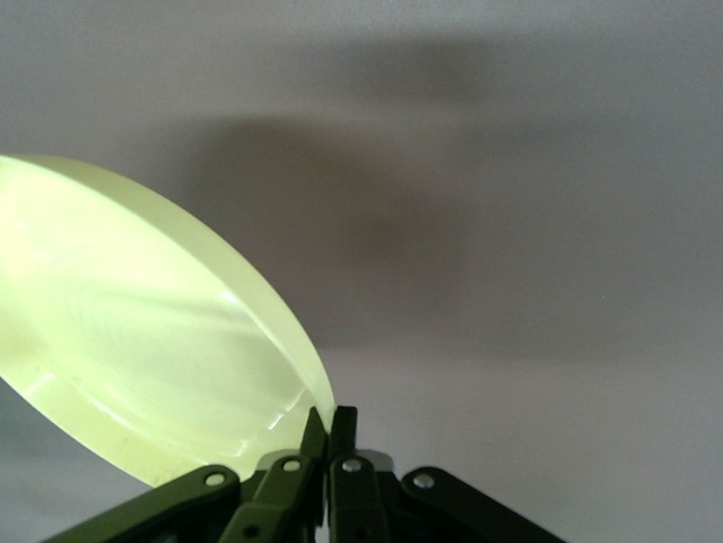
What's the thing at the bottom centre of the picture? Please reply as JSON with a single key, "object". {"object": "black gripper"}
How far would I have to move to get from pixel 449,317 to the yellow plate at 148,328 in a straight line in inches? About 8.8 in
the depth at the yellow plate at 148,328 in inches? About 6.9 in
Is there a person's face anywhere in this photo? No, there isn't.
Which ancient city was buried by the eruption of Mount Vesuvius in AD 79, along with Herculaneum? It was the Roman city of Pompeii.
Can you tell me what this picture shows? A black robotic gripper is holding a pale yellow-green, rounded dish by its rim in front of a plain grey surface with soft shadows on it.
